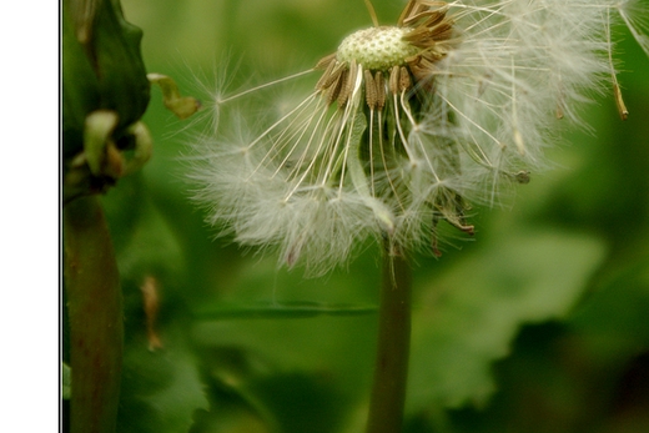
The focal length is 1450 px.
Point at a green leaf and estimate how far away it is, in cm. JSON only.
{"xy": [492, 311], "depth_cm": 14.4}
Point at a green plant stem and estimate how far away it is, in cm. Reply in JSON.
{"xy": [91, 356], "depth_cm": 12.9}
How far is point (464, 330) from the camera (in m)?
0.142
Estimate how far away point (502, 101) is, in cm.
12.2
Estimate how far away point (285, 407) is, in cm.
14.0
